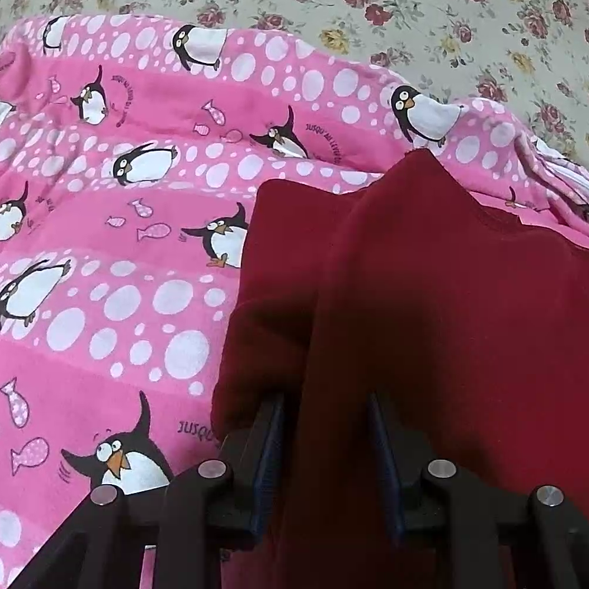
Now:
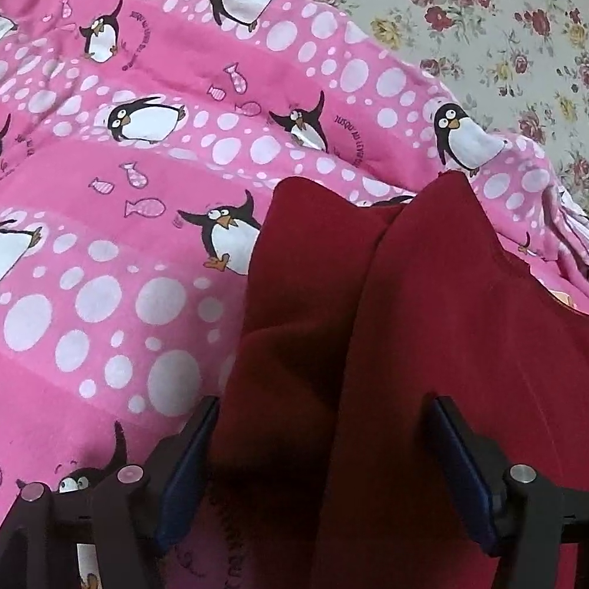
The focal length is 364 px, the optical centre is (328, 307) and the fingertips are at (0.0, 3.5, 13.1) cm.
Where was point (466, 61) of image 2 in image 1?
[412, 45]
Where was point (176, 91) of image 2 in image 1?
[166, 134]
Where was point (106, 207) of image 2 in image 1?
[121, 236]
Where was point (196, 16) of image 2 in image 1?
[167, 68]
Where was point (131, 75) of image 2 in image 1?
[125, 130]
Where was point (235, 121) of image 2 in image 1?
[221, 148]
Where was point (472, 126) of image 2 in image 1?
[426, 101]
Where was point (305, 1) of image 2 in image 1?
[255, 32]
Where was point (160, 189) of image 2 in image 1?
[164, 216]
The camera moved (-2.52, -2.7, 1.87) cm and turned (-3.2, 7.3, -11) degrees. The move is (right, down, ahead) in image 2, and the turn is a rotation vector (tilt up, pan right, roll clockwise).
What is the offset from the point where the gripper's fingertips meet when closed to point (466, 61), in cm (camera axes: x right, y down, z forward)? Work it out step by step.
Same point in image 1: (412, 45)
Lens distortion: large, but it has little effect on this depth
With the camera's turn undone = (412, 45) rotated by (3.2, -7.3, 11) degrees = (417, 39)
Parallax in x = 417 − 466 = -49 px
Pixels from centre = 417 − 328 = 89 px
Depth = (focal length × move right − pixels from centre × move ahead) ÷ parallax = (364 × (-2.52) − 89 × 1.87) ÷ (-49) = (-917.28 − 166.43) ÷ (-49) = -1083.71 ÷ (-49) = 22.1 cm
Right of the camera ≈ 10.7 cm
Down from the camera ≈ -19.2 cm
From the fingertips = (right, down, depth) − fingertips = (10.7, -19.2, 22.1) − (0.0, 3.5, 13.1) = (10.7, -22.7, 9.0) cm
Between the fingers? no
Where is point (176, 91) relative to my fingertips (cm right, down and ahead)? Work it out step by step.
Same point in image 1: (166, 134)
Lens distortion: too large to triangulate
Depth ≈ 21.1 cm
Right of the camera ≈ -10.9 cm
Down from the camera ≈ -15.6 cm
From the fingertips = (right, down, depth) − fingertips = (-10.9, -15.6, 21.1) − (0.0, 3.5, 13.1) = (-10.9, -19.1, 8.0) cm
Between the fingers? no
